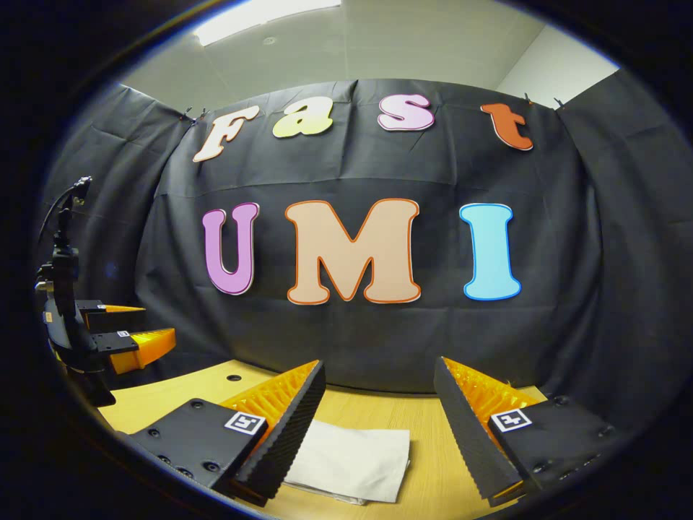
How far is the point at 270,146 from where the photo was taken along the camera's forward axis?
0.716m

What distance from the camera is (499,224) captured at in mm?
498

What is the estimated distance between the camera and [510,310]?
46.4 centimetres

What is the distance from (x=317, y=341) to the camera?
613mm

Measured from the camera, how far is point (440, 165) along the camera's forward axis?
55.8 centimetres

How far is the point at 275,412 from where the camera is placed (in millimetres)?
80

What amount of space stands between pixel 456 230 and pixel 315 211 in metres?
0.383

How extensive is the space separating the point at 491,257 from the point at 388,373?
447 millimetres

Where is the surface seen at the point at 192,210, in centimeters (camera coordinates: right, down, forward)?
(-62.9, -22.4, 76.7)

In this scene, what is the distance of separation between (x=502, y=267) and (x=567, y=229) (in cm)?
25.7

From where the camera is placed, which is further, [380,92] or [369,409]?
[380,92]

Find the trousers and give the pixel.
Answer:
(350,462)

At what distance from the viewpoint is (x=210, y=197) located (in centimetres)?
75.4

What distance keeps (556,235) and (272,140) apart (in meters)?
0.980

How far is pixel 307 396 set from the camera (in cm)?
10.3

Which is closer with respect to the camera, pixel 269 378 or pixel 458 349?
pixel 458 349

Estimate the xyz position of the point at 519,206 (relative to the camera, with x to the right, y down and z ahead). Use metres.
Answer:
(0.459, -0.170, 0.485)
